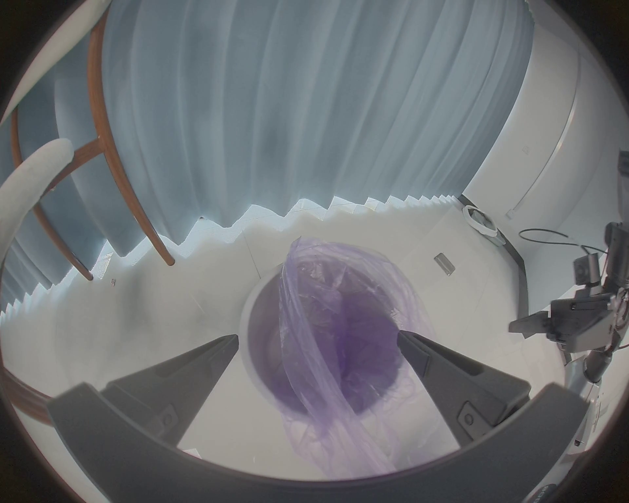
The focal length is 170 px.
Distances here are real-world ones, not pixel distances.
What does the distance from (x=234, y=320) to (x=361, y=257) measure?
1.148ft

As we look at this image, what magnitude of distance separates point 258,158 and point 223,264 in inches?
13.84

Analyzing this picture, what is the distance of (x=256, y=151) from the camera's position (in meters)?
0.466

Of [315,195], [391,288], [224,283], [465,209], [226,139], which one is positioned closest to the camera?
[391,288]

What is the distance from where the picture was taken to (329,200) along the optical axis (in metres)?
0.705

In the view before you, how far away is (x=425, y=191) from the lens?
3.422 ft

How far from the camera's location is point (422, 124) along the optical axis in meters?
0.581

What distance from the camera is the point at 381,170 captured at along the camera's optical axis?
721mm

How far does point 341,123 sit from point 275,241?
469 millimetres

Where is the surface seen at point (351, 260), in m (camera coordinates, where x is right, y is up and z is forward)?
(0.057, -0.015, 0.260)

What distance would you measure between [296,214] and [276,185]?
19.0cm

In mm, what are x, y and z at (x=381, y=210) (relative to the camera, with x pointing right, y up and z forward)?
(375, 231, 901)

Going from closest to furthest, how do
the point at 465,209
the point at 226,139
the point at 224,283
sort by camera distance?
the point at 226,139
the point at 224,283
the point at 465,209

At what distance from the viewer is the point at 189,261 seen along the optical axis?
0.460 meters

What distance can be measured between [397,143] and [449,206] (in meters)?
1.101

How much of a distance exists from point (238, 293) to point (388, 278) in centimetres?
38.6

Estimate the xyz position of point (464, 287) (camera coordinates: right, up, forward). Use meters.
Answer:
(0.737, -0.180, 0.653)

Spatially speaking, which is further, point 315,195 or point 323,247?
point 315,195

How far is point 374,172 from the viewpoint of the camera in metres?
0.702

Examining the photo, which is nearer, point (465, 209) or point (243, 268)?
point (243, 268)

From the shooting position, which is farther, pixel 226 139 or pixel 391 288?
pixel 226 139

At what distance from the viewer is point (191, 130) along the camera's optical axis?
0.305m

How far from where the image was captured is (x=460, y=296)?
0.608 meters
